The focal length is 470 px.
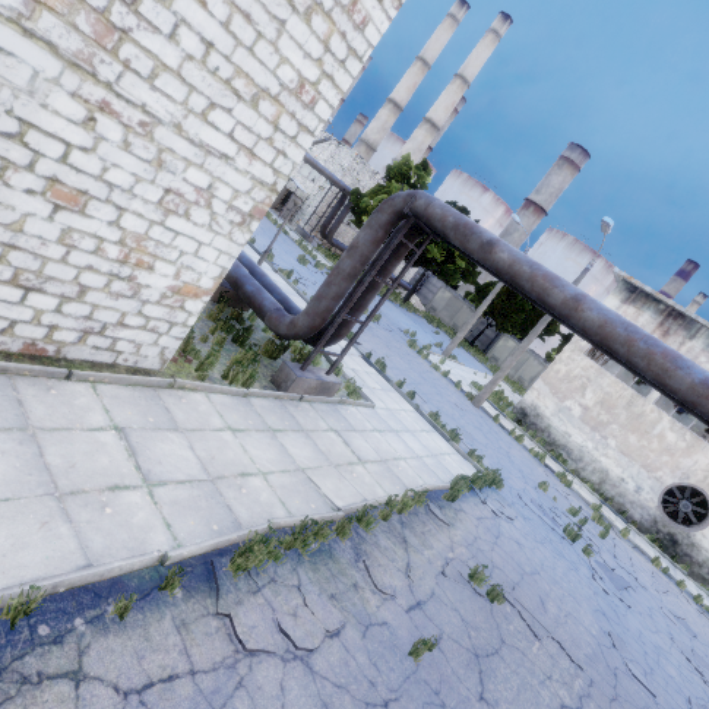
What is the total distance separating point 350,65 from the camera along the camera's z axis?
681 cm

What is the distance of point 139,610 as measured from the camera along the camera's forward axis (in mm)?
4637

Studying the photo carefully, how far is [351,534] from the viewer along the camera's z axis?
7327mm

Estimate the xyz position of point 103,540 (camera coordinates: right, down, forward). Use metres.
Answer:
(-2.55, 1.89, 5.02)

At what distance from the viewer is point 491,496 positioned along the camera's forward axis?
13512 millimetres

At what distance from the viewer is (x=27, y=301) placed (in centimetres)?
621

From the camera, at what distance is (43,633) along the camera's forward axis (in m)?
4.01

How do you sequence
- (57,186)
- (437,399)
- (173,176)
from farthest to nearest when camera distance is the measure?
(437,399) → (173,176) → (57,186)

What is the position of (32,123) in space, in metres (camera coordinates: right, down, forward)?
(-3.36, -2.43, 5.04)

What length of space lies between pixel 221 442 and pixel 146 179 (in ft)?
13.2

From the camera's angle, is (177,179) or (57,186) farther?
(177,179)

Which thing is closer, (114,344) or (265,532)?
(265,532)

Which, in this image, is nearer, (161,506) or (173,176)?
(161,506)

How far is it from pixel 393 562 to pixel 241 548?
10.3 feet

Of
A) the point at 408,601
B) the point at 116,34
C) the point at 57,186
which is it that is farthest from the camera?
the point at 408,601

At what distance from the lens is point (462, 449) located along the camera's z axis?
51.5ft

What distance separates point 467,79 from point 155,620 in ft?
209

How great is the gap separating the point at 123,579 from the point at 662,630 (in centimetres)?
1478

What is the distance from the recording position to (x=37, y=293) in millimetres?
6214

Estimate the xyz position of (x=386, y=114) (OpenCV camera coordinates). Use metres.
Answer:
(4.37, -31.49, 60.19)

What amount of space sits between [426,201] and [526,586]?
333 inches

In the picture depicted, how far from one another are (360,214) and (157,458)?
30439mm

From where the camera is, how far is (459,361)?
3415 cm
